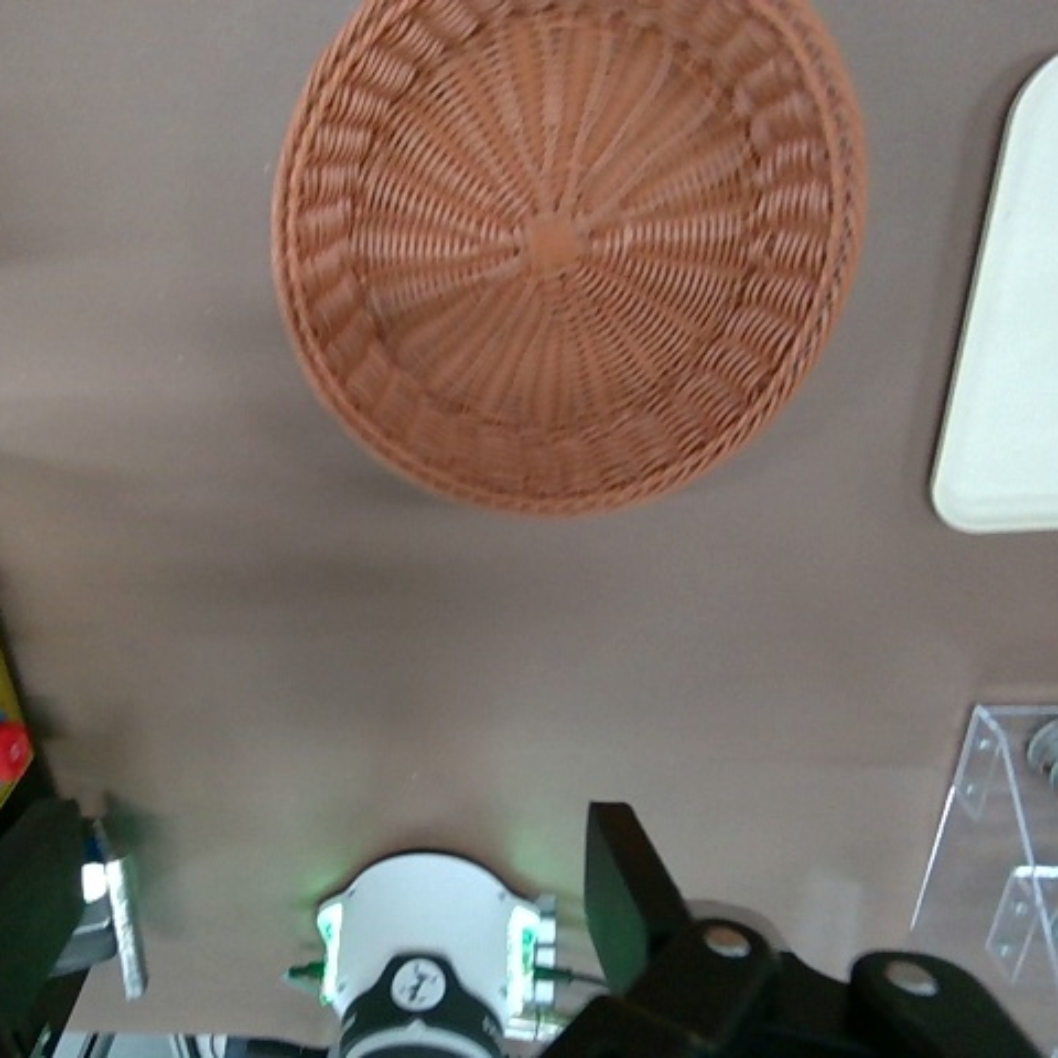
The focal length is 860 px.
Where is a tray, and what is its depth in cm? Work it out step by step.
Location: (1039, 289)
Edges: (1016, 95), (1016, 532)
Span in pixels = 532 − 95 = 437 px
Physical span ≈ 25.0 cm
Distance = focal length × physical span ÷ span in pixels = 860 × 25.0 ÷ 437 = 49.2 cm
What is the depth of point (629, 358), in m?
0.490
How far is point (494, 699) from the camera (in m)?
0.625
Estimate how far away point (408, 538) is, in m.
0.570
